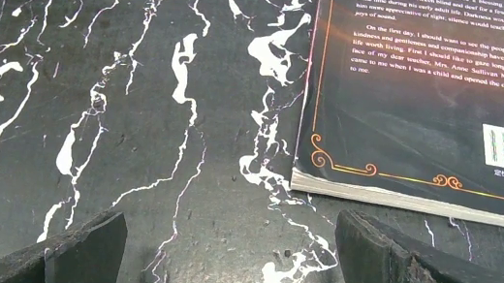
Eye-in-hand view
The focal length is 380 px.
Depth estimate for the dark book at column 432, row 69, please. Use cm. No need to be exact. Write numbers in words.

Twenty-one centimetres

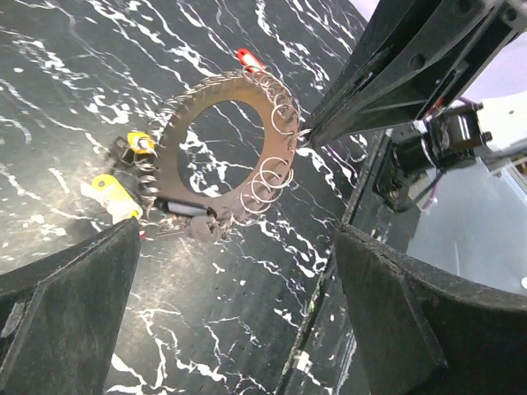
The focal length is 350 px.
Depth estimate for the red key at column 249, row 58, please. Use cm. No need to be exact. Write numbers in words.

Forty-nine centimetres

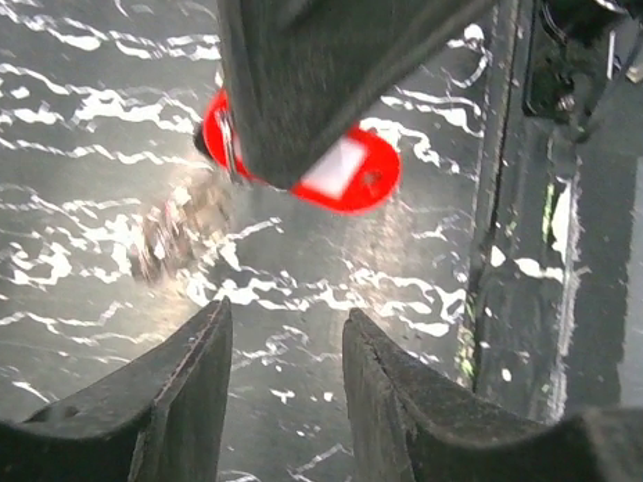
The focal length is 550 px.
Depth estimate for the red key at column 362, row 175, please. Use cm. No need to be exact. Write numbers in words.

Thirteen centimetres

